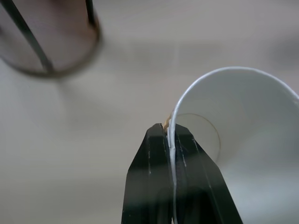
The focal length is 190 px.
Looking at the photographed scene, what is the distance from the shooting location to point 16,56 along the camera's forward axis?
18.2 cm

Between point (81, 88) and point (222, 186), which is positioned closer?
point (222, 186)

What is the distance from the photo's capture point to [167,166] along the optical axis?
61mm

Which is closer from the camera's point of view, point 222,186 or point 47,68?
point 222,186

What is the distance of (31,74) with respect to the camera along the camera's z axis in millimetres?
183

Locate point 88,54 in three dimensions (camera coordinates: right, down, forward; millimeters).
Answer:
(-65, -63, 201)

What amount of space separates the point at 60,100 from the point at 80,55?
0.054 m

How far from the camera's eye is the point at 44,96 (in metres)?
0.181

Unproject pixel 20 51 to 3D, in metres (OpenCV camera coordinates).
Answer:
(-0.128, -0.061, 0.184)

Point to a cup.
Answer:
(243,121)

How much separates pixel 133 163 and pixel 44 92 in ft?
0.513

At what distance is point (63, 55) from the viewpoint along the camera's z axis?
0.635ft

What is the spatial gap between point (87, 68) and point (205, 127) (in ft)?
0.447

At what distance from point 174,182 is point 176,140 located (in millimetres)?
16

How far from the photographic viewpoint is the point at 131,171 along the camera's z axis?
0.206ft

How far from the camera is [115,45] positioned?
0.210 m

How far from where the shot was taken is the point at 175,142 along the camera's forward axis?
7.1 centimetres
